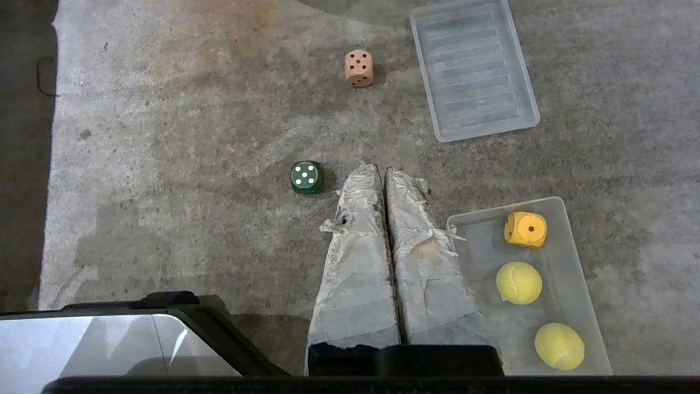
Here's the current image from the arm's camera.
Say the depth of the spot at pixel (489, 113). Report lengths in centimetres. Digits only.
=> 63.4
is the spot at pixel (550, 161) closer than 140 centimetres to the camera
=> yes
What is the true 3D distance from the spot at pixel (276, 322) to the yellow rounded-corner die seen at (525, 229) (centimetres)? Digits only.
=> 44.2
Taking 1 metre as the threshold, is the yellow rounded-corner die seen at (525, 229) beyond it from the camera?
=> no
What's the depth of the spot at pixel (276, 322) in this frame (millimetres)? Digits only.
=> 609
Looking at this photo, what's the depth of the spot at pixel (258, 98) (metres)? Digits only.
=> 0.680
